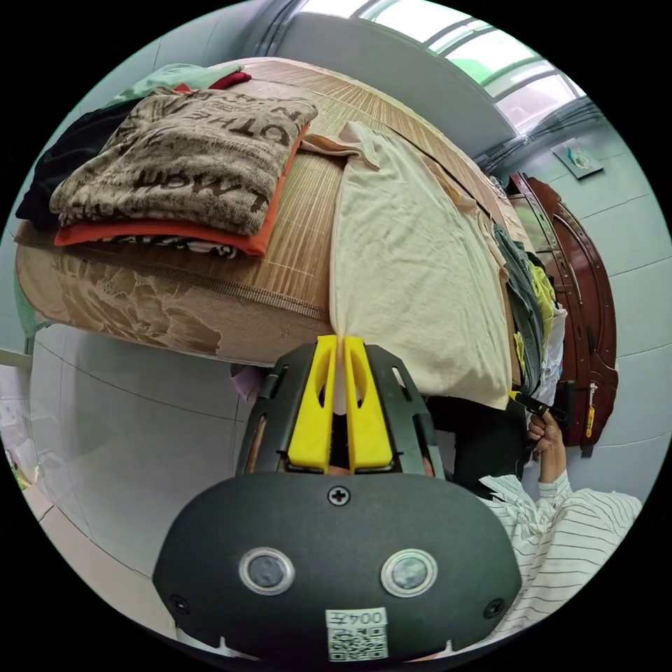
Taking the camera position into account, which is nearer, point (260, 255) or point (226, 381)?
point (260, 255)

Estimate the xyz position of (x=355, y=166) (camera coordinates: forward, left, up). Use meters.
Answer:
(0.336, -0.036, 0.391)

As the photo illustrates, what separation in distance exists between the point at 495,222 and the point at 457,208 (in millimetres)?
579

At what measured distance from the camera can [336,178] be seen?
304 millimetres

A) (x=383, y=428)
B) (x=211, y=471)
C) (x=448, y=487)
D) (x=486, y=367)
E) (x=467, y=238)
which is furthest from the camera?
(x=211, y=471)

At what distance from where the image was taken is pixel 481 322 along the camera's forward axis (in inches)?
17.34

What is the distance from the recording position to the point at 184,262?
0.594ft

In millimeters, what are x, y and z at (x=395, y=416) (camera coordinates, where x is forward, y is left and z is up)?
(75, -23, -30)

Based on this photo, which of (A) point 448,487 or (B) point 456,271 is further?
(B) point 456,271

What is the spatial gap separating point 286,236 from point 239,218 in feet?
0.28

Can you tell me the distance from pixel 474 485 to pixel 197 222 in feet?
2.55

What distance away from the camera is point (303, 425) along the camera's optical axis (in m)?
0.07

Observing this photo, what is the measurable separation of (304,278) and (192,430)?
0.81m

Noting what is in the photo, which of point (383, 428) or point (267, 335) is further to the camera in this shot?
point (267, 335)

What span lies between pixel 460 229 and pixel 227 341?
672mm

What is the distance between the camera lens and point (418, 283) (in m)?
0.35

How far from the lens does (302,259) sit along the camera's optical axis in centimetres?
24.5

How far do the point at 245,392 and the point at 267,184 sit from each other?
0.71m

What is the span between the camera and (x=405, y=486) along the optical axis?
0.155 ft

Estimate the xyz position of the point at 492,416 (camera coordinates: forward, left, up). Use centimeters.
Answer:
(52.5, -52.3, -25.0)

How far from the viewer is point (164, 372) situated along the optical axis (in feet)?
2.06

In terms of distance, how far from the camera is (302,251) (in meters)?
0.25

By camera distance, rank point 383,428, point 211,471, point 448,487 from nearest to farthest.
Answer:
point 448,487 → point 383,428 → point 211,471
